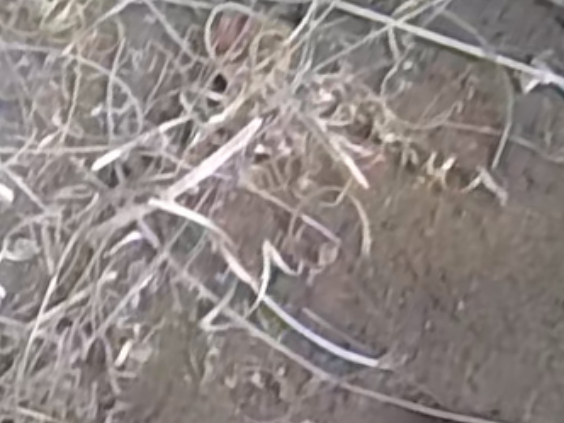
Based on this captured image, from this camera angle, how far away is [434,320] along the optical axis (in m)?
0.65

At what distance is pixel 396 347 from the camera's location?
648 millimetres

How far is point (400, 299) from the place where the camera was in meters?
0.66

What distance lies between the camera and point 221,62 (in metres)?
0.67

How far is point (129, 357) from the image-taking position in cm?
59.6

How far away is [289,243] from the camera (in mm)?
656

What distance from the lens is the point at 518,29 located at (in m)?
0.71

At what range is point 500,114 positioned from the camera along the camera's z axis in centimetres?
68.9

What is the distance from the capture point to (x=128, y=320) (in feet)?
2.02

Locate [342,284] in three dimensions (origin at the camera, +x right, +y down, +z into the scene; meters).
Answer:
(0.035, 0.044, 0.655)

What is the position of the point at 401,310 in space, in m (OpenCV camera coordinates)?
(0.071, 0.059, 0.655)
